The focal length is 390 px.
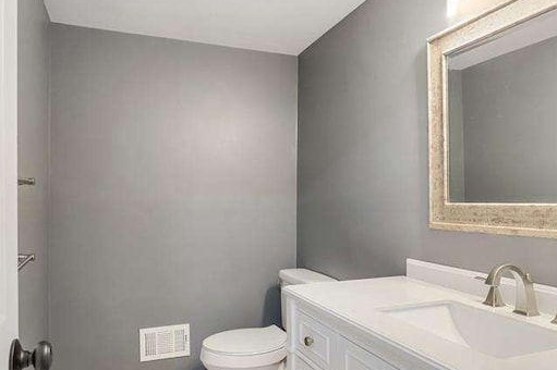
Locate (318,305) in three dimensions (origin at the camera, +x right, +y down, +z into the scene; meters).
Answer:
(0.14, 0.41, 1.32)

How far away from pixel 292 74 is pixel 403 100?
3.87 ft

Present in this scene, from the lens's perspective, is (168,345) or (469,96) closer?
(469,96)

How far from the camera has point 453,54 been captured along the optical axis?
1.62m

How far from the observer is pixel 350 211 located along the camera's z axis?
2.21 m

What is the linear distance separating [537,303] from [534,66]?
76 cm

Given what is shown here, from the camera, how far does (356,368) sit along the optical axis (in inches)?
45.6

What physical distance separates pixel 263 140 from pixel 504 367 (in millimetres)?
2096

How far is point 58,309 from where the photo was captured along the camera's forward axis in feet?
7.12

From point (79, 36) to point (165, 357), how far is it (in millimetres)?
2046

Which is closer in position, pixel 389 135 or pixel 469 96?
pixel 469 96

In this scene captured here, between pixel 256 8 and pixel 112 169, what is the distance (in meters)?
1.26

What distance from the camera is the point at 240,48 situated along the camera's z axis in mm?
2691

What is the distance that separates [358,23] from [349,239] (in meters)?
1.19

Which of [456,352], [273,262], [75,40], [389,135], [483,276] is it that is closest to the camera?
[456,352]

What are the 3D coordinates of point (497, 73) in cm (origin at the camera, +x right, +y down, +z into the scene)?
(78, -40, 146)

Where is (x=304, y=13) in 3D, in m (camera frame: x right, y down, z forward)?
(0.14, -0.96, 2.25)

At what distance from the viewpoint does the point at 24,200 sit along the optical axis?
1.56 m

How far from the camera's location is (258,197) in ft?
8.85

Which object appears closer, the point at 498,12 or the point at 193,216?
the point at 498,12

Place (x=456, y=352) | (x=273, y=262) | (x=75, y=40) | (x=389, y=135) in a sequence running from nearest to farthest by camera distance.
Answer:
(x=456, y=352) < (x=389, y=135) < (x=75, y=40) < (x=273, y=262)

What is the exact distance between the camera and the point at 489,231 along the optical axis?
1441 millimetres

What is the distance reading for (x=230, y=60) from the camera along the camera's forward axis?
267cm
